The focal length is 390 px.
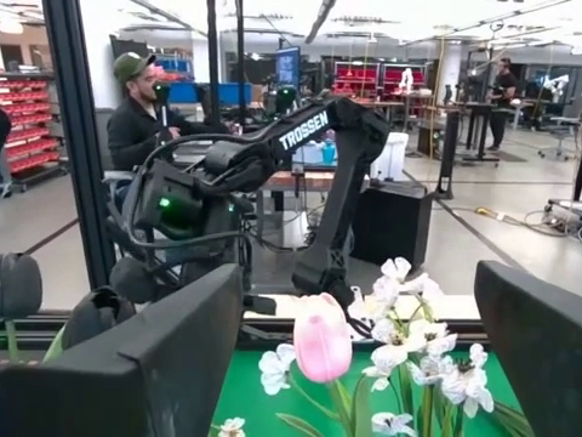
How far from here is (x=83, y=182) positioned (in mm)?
588

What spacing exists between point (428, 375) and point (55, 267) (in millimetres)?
3054

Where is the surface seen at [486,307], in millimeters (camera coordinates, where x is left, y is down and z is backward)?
(-49, 22, -95)

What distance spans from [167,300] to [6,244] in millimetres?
3699

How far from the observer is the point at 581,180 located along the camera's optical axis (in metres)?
3.45

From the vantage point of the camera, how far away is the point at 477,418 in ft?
1.73

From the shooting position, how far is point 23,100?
13.842 ft

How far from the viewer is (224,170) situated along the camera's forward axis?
447mm

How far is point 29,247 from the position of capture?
9.979ft

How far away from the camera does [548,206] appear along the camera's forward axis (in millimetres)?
3607

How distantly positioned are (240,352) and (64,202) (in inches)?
154.70

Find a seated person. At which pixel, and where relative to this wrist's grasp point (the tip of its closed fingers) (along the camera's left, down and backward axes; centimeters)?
[153,109], offset (82.9, -66.2, -226.0)

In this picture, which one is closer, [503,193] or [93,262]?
[93,262]

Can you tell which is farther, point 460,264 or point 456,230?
point 456,230

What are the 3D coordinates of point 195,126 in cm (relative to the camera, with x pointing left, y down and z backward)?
(53.2, -51.6, -223.8)

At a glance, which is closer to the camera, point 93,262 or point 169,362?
point 169,362

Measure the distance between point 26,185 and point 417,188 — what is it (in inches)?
156.52

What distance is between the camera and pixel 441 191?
425.4 centimetres
